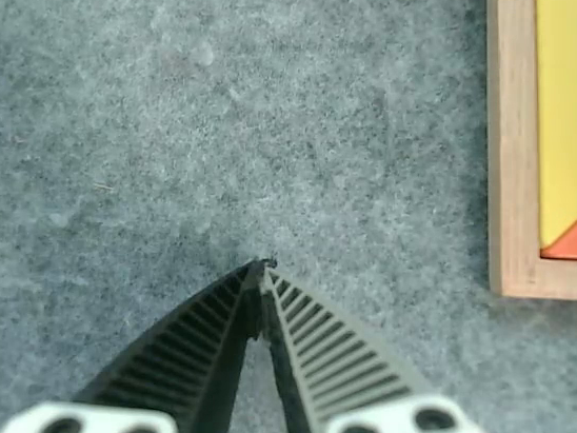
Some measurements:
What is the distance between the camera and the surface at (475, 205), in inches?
5.3 inches.
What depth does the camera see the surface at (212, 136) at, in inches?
5.6 inches.
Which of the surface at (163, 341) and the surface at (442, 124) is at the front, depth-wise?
The surface at (163, 341).
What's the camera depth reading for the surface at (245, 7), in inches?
5.7 inches.
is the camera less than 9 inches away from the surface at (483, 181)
Yes.
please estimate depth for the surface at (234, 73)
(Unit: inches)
5.6 inches.
